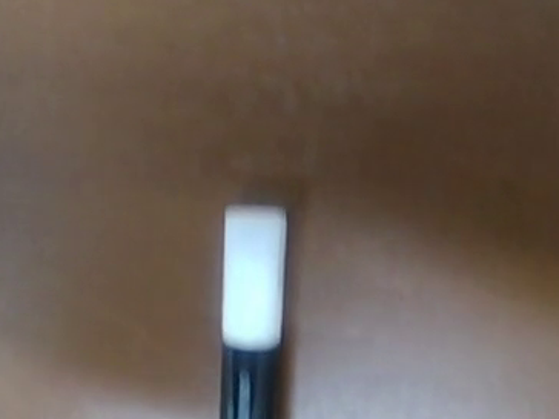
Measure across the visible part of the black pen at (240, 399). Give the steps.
Physical size ≈ 1.5 cm
Opposite edges: (220, 399), (278, 400)
Apparent size = √((278 - 220)² + (400 - 399)²) = 58 px
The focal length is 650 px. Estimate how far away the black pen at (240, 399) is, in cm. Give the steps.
Depth = focal length · physical size / apparent size = 650 · 1.5 / 58 = 16.8 cm
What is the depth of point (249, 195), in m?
0.170
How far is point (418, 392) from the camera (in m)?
0.154
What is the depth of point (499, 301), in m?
0.146
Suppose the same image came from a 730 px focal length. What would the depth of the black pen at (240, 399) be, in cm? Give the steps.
Depth = focal length · physical size / apparent size = 730 · 1.5 / 58 = 18.9 cm
